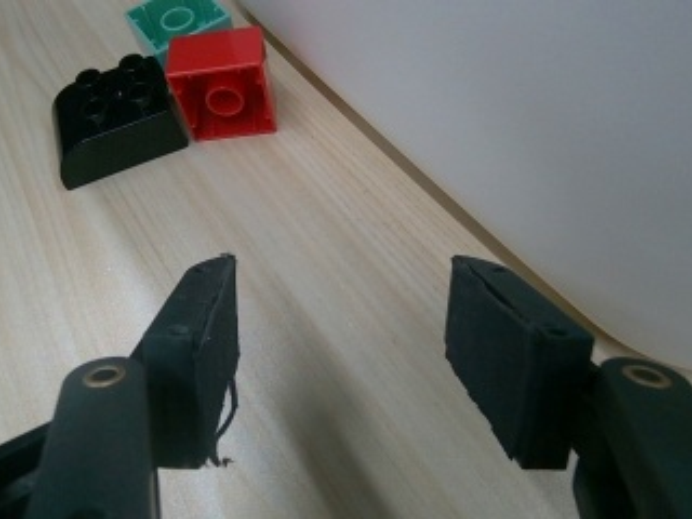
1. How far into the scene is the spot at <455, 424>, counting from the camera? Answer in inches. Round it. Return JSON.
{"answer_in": 5}
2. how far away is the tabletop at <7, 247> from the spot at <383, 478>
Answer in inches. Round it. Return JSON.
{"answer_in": 6}
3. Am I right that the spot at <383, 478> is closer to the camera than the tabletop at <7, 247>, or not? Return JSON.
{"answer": true}
